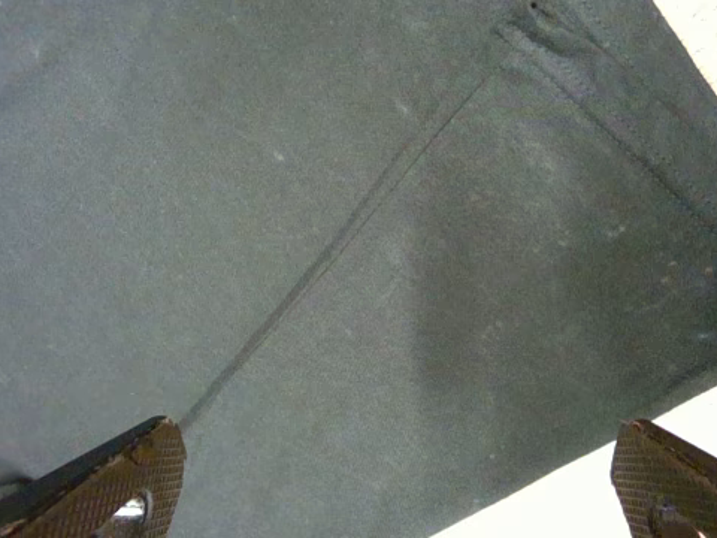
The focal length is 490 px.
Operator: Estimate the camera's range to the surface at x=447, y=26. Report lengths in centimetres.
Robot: Looks like 17.7 centimetres.
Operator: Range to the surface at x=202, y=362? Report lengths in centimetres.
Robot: Maybe 26.1 centimetres.
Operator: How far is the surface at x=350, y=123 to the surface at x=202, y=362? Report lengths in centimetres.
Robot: Somewhere around 14.7 centimetres.
